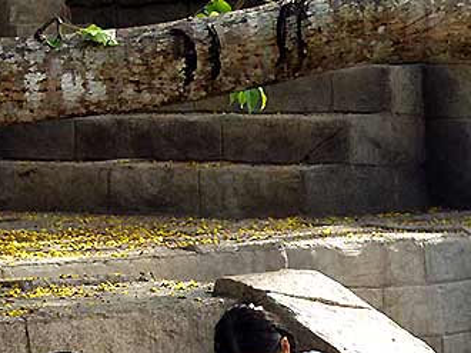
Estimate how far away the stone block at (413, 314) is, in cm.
1246.9
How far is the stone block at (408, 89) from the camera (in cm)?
1569.5
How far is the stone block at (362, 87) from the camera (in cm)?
1577.3
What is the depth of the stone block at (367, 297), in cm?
1223.5
